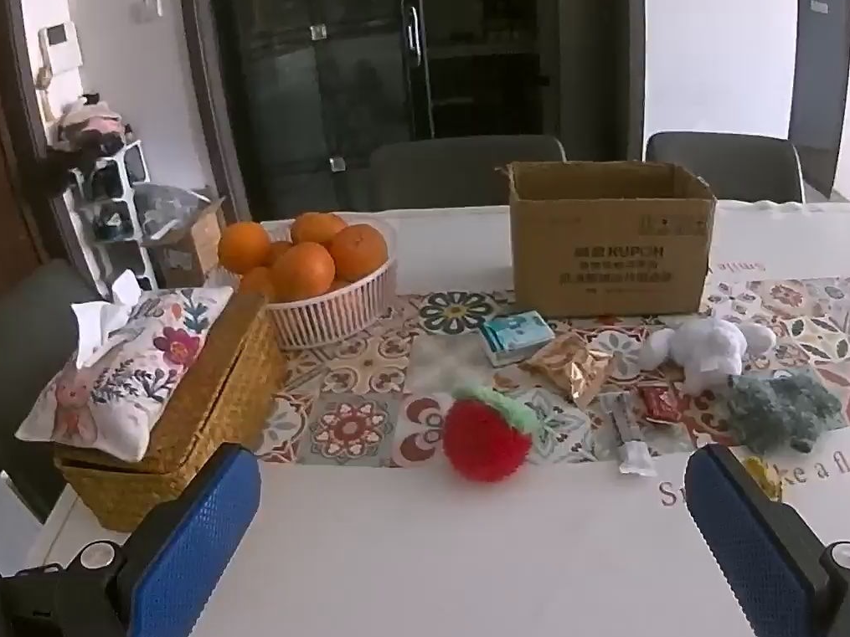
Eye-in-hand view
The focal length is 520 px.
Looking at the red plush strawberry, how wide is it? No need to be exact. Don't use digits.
seven centimetres

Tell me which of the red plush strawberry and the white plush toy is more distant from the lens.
the white plush toy

